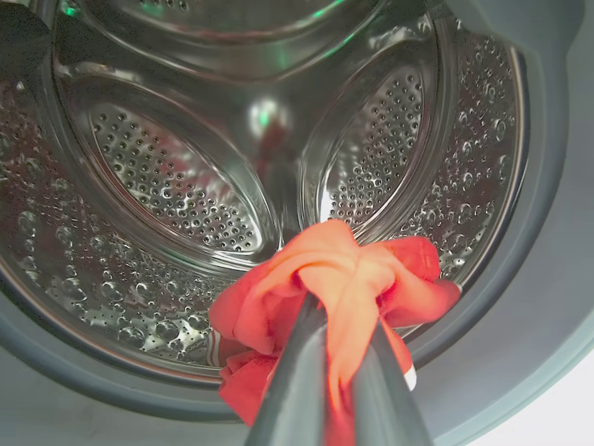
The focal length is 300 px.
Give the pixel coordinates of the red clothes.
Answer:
(340,273)

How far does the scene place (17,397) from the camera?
0.168m

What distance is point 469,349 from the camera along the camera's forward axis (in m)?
0.143

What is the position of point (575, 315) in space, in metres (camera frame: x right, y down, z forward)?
(0.104, 0.035, 0.102)

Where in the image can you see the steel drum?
(172, 180)

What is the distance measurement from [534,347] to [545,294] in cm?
2.3

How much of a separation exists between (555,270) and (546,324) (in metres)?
0.023

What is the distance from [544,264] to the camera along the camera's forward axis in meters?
0.113

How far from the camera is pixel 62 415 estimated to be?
0.574ft

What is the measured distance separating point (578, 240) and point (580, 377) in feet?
0.269

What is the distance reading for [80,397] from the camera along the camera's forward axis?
18.8 cm

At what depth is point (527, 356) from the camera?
0.118 meters

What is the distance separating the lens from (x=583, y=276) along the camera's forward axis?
98 mm

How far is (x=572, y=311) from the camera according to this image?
103 mm

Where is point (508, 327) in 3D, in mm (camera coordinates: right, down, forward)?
(95, 48, 127)
